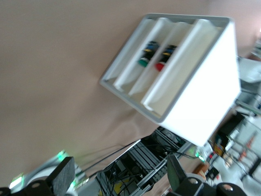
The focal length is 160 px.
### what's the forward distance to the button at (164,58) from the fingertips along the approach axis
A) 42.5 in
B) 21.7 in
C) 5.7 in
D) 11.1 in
D) 11.1 in

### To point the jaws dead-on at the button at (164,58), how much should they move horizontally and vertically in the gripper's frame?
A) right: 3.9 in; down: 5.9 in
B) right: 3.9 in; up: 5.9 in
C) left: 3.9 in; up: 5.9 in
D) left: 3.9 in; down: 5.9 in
B) right: 3.9 in; up: 5.9 in

